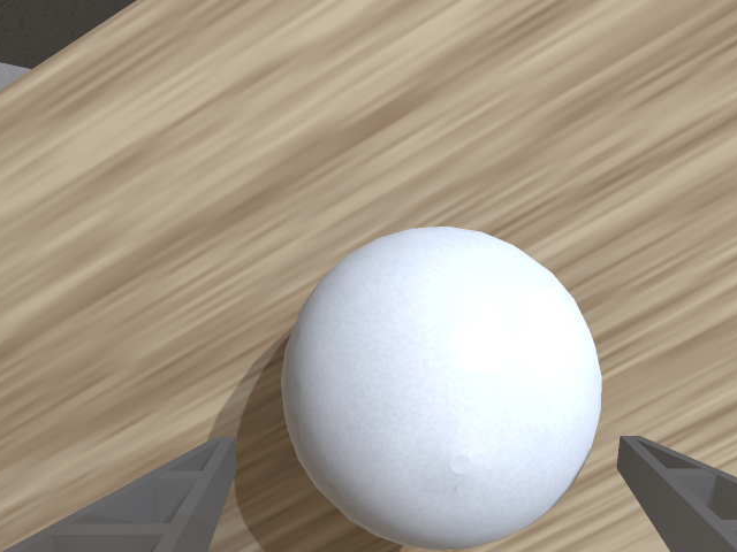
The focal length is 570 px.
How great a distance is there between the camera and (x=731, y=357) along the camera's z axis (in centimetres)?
15.9

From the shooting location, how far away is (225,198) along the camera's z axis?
14.9 centimetres

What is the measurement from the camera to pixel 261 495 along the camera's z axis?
168mm

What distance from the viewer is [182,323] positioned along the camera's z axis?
0.514ft

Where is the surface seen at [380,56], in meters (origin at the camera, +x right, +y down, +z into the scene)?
(0.003, -0.054, 0.141)

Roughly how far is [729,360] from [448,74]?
0.365 ft

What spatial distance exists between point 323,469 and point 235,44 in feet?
0.33

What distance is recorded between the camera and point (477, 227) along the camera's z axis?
15.0 cm

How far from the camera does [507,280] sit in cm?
10.1

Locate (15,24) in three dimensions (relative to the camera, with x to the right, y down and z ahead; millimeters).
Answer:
(-402, -287, 663)

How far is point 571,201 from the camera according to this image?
149mm

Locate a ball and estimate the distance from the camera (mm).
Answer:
[441,388], 92 mm

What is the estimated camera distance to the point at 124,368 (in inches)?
6.28

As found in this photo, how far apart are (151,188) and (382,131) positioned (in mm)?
61

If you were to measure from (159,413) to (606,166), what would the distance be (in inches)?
5.45
